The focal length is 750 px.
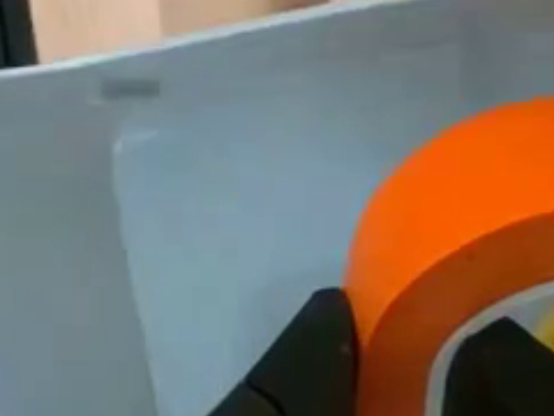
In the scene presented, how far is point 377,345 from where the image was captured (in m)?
0.09

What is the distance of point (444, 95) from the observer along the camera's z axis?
0.16 meters

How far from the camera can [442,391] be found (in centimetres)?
9.2

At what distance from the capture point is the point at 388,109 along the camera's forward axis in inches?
6.46

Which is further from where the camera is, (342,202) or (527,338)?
(342,202)

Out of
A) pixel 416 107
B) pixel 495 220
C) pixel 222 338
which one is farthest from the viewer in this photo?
pixel 222 338

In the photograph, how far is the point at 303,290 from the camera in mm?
185

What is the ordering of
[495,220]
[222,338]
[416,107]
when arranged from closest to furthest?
[495,220] < [416,107] < [222,338]

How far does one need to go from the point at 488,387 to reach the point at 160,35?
0.467ft

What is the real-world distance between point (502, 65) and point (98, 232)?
112mm

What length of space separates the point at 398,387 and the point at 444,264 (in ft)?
0.06

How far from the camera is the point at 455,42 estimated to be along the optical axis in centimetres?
15.4

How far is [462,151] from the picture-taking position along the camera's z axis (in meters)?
0.09

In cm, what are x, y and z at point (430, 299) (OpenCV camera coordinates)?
(1.7, 1.0, 8.4)

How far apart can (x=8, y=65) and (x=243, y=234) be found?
0.09 meters

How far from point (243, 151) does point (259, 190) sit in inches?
0.42

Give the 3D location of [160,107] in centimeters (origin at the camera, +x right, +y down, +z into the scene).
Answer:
(-3.0, -2.6, 19.4)

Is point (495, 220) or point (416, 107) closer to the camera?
point (495, 220)

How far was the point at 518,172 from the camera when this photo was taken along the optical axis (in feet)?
0.27

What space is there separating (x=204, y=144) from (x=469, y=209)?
0.12 metres

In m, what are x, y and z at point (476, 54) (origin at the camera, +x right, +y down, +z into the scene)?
(0.041, -0.032, 0.152)

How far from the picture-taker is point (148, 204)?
0.675ft
